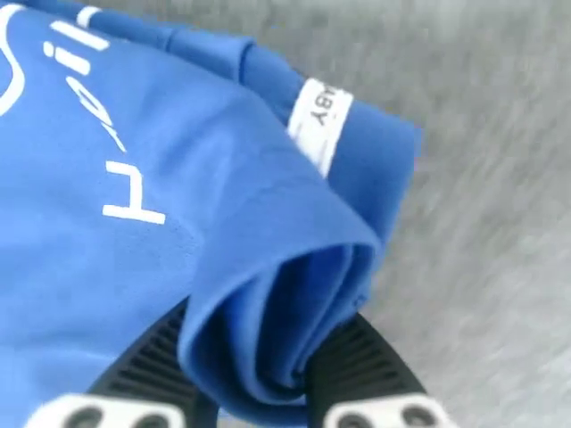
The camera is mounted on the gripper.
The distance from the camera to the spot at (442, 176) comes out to 15.7 cm.
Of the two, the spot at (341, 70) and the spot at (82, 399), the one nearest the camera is the spot at (82, 399).
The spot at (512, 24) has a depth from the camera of 13.9 cm.
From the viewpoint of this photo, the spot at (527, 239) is 16.8 cm away.
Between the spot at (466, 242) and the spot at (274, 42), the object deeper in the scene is the spot at (466, 242).
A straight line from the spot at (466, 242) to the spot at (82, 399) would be 14.6 cm long.
